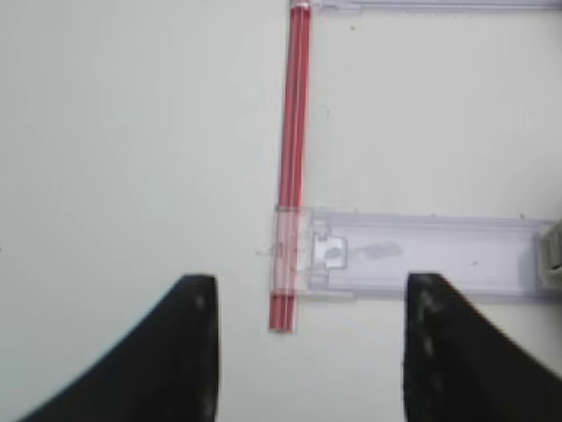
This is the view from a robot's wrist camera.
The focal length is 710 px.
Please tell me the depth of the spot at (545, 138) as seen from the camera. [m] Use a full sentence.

The estimated depth of the spot at (545, 138) from the camera is 0.320 m.

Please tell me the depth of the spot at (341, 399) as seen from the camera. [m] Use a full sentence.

The estimated depth of the spot at (341, 399) from the camera is 0.298 m.

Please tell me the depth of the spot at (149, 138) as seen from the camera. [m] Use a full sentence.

The estimated depth of the spot at (149, 138) from the camera is 0.335 m.

